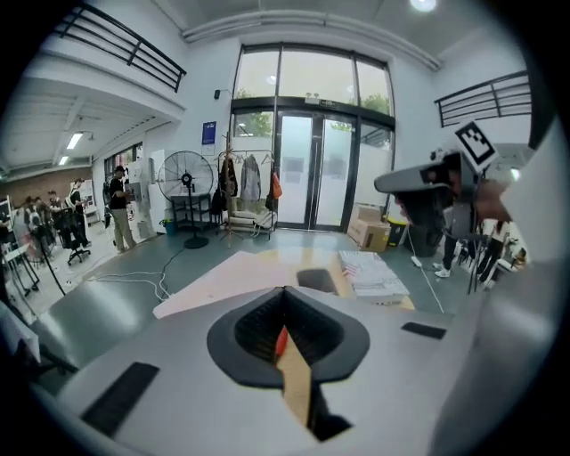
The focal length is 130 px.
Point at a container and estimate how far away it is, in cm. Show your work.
Location: (317, 280)
Edges: (296, 273), (333, 282)
Apparent size = sqrt((333 - 296)**2 + (282 - 273)**2) = 38 px
Physical size ~ 8.9 cm
Depth = focal length * physical size / apparent size = 130 * 8.9 / 38 = 30.4 cm
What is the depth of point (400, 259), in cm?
178.9
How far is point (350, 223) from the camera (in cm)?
252.2
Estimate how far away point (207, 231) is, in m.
2.437
